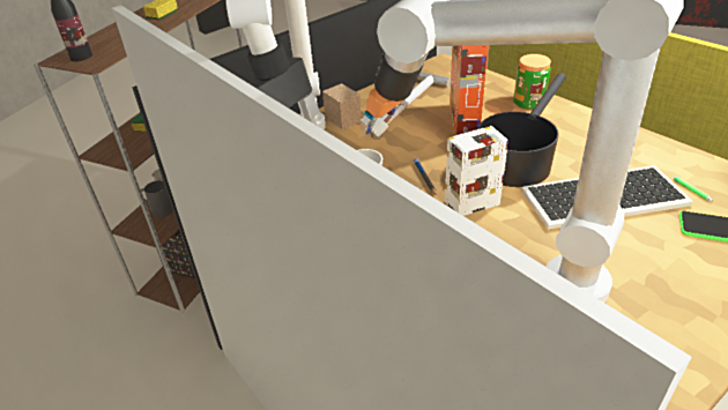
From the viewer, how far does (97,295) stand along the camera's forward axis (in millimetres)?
2072

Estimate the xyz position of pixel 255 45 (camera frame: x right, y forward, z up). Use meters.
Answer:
(-0.177, 0.915, 0.262)

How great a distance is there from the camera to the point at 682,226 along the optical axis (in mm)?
1137

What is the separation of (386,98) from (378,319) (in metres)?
0.38

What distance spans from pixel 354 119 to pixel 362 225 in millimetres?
860

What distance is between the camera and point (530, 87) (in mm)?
1483

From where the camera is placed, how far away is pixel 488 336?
1.908 feet

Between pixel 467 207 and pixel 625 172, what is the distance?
38.4cm

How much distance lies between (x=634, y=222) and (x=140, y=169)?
226.9 cm

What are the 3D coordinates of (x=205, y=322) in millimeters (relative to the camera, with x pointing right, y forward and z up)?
(-556, 1948, -412)

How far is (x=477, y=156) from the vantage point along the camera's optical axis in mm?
1119

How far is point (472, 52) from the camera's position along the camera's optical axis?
126.3cm

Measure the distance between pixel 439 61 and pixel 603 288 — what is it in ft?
3.30

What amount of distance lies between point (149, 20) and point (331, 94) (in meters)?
0.67

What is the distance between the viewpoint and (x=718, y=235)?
111.4 centimetres

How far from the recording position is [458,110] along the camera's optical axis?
53.50 inches

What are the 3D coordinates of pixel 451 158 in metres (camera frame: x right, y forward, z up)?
(0.174, 1.153, 0.093)

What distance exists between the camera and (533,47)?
1.86m
